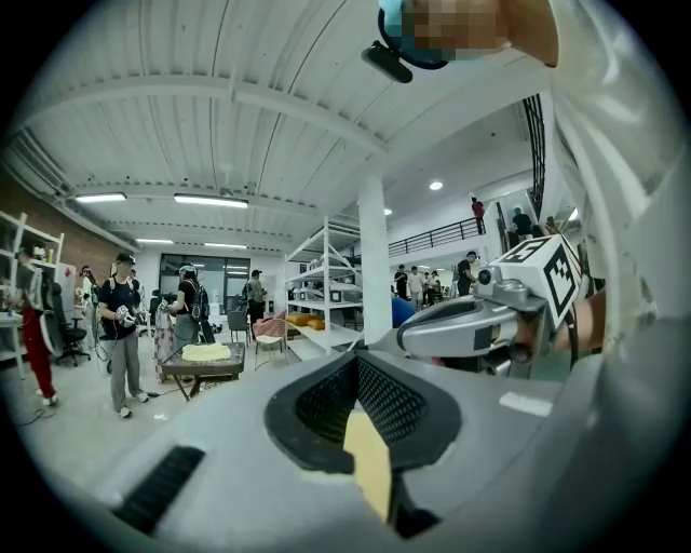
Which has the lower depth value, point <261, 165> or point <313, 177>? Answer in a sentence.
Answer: Between point <261, 165> and point <313, 177>, the one closer to the camera is point <261, 165>.
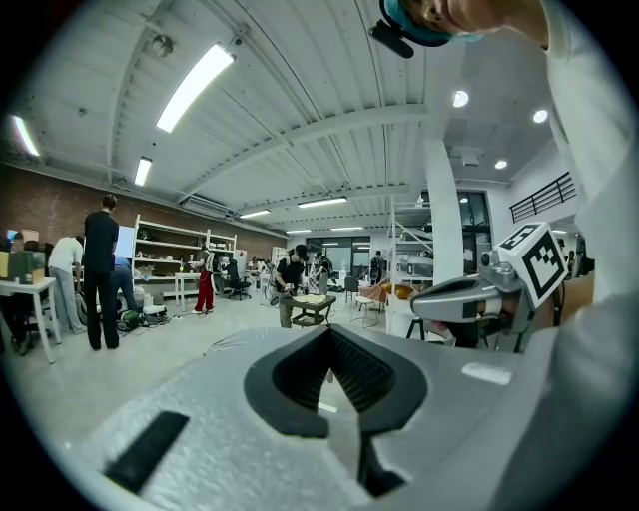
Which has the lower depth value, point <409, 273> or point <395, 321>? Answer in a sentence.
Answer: Between point <409, 273> and point <395, 321>, the one closer to the camera is point <409, 273>.
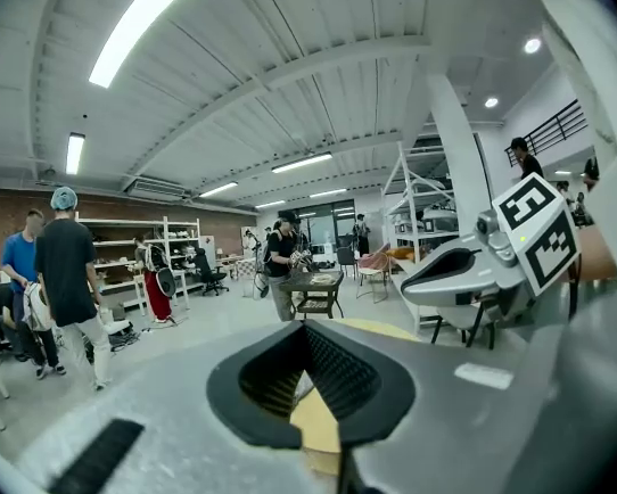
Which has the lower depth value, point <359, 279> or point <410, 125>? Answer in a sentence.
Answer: Between point <359, 279> and point <410, 125>, the one closer to the camera is point <410, 125>.
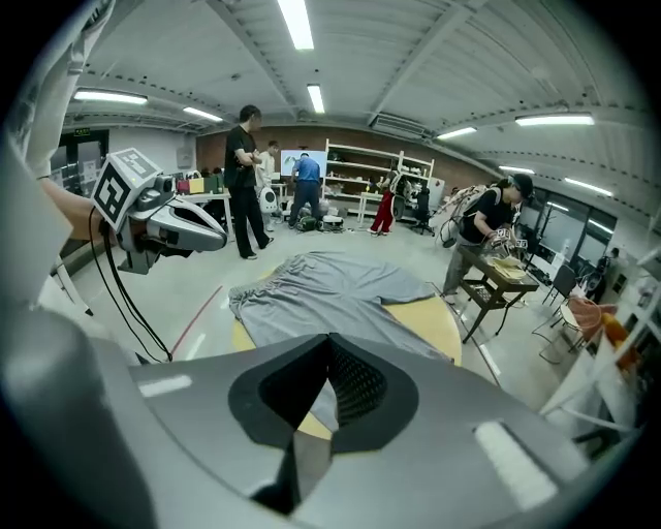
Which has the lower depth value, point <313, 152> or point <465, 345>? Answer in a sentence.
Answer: Between point <313, 152> and point <465, 345>, the one closer to the camera is point <465, 345>.
